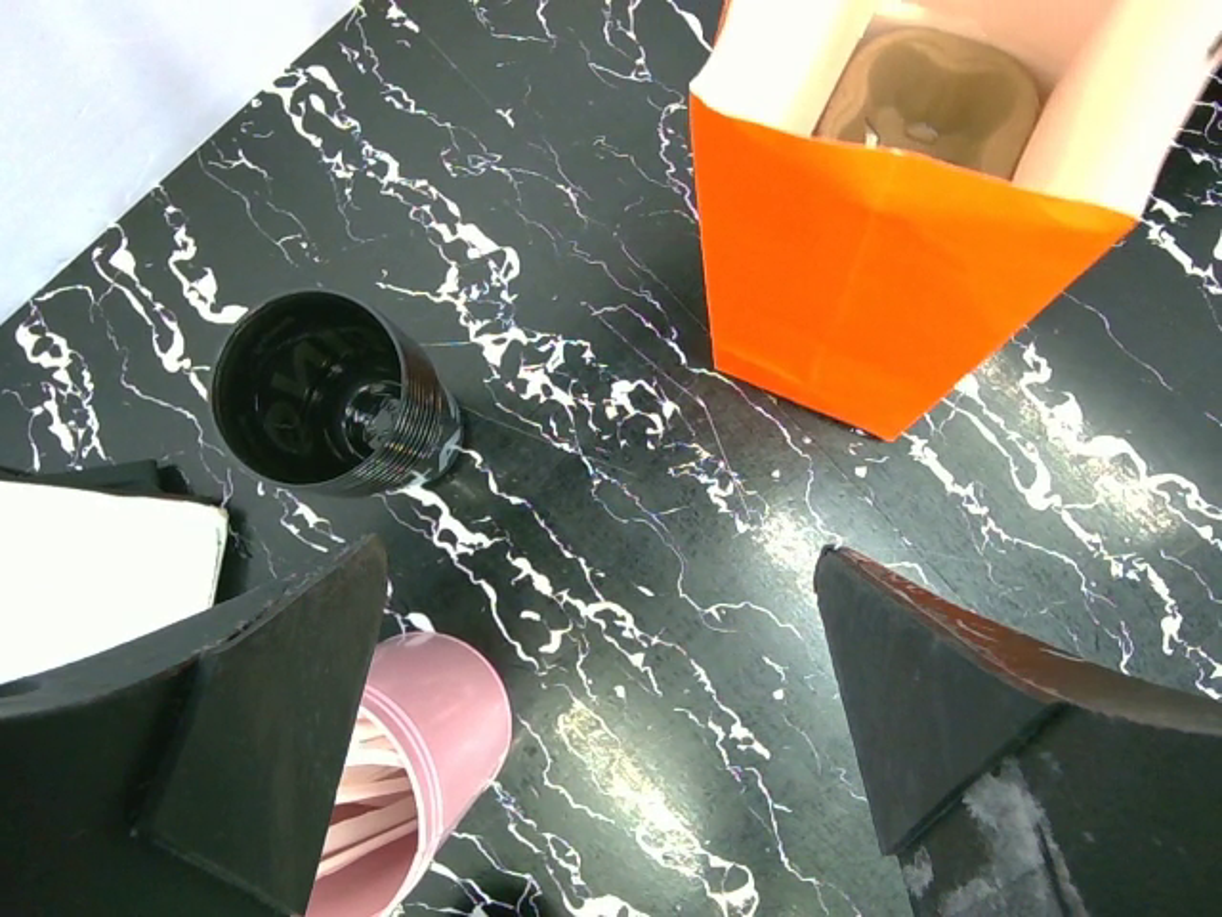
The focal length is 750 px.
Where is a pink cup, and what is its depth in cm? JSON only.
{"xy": [434, 692], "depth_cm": 34.9}
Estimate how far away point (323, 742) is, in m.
0.117
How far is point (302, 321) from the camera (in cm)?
34.4
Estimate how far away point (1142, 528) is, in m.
0.419
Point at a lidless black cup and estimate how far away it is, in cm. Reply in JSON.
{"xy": [329, 402], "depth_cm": 39.8}
